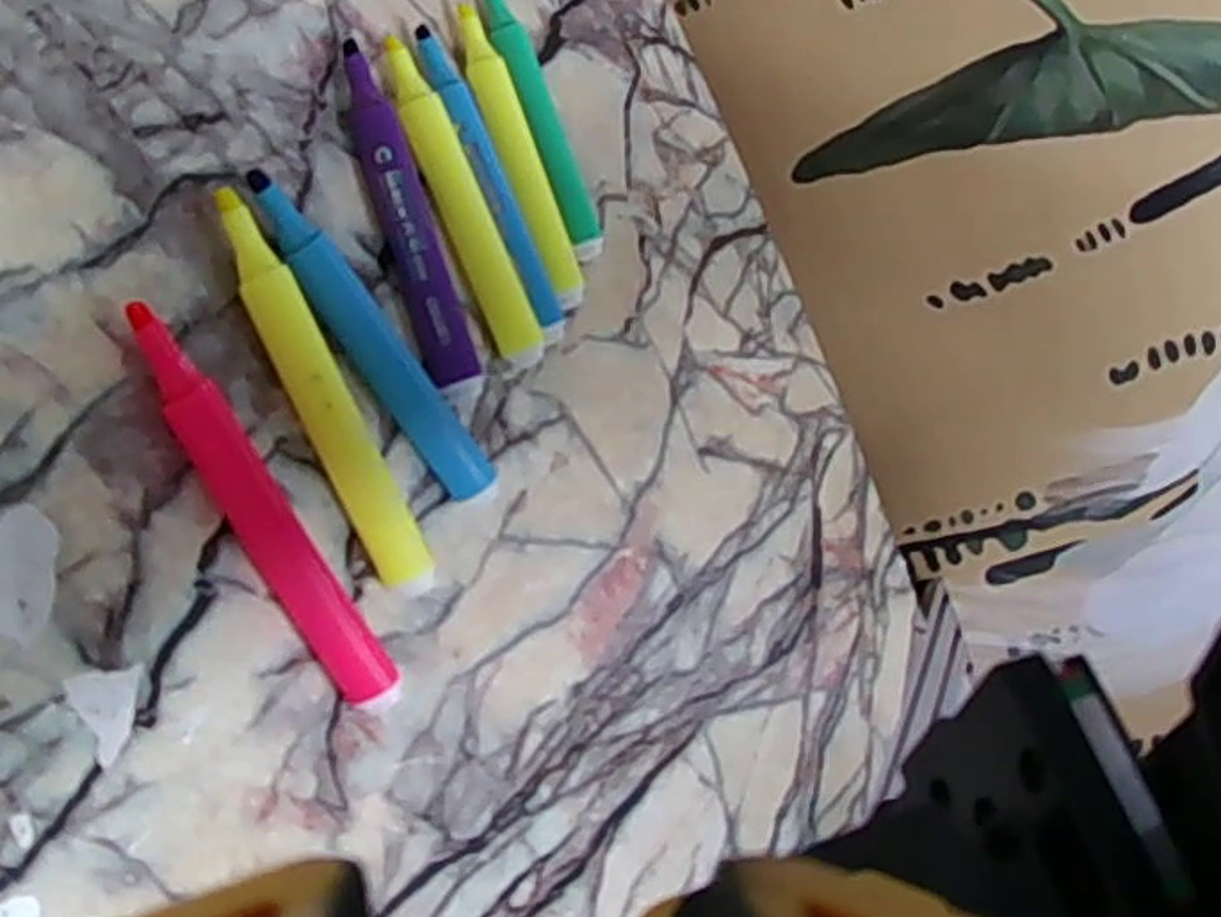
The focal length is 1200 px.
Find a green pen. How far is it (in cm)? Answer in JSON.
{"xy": [511, 40], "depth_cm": 46.1}
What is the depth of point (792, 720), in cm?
51.1
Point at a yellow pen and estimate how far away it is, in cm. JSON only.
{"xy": [273, 305], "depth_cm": 31.4}
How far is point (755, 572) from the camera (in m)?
0.525
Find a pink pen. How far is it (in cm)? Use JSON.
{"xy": [202, 419], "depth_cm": 27.9}
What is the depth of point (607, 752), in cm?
39.1
